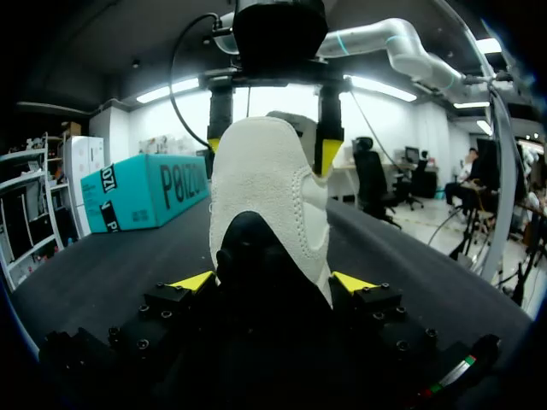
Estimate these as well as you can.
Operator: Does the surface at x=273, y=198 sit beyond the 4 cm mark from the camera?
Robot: Yes
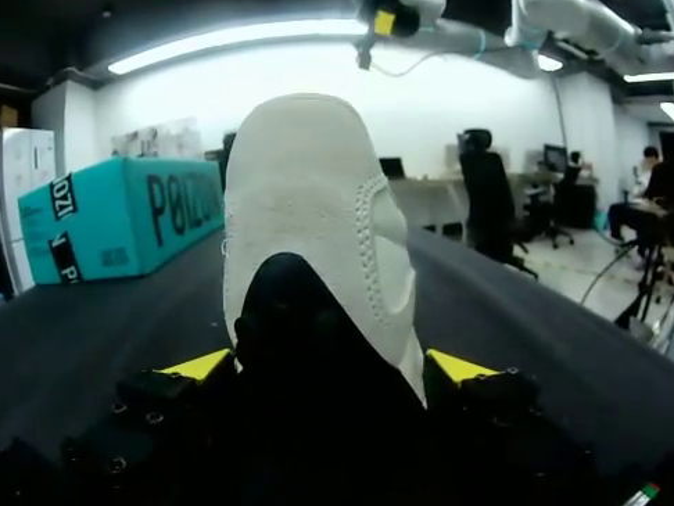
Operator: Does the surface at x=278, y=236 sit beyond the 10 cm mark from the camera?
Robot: No
